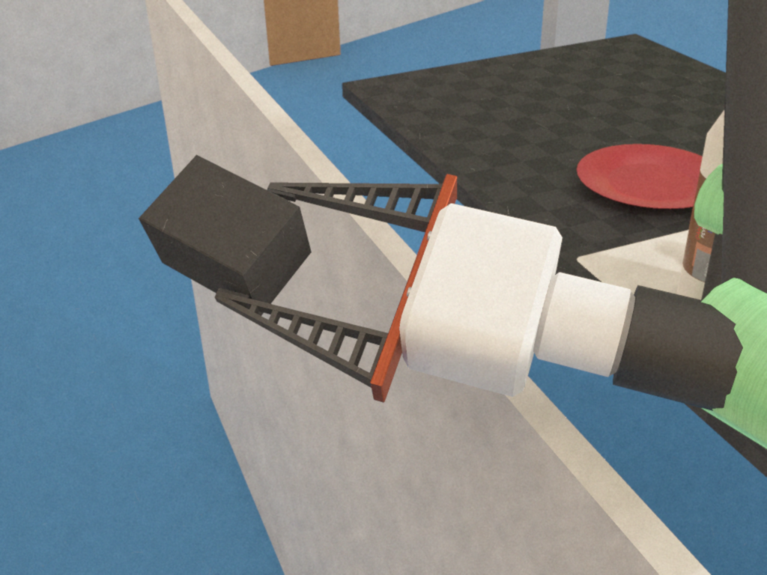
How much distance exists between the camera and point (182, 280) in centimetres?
217.6

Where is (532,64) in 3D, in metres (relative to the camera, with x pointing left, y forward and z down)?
(-0.274, 1.614, -0.409)

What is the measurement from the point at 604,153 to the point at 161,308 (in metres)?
1.200

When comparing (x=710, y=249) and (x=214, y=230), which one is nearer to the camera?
(x=214, y=230)

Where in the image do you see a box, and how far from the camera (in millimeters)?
(227,232), 448 millimeters

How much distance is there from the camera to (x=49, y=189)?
103.13 inches

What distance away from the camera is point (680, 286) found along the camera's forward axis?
3.111ft

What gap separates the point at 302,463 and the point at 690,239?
1.687 feet

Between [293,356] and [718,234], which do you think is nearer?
[718,234]

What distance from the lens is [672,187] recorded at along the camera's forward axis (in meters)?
1.175

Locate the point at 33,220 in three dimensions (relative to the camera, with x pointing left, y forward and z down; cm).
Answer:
(97.9, 245.8, -18.7)

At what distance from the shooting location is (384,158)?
2.757m

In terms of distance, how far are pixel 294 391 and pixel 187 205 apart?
1.879ft

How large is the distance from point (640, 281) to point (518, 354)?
632mm

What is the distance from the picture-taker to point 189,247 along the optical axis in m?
0.446

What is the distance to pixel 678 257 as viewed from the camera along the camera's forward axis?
1032 mm

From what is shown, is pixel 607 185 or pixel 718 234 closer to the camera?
pixel 718 234

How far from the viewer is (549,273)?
422 mm
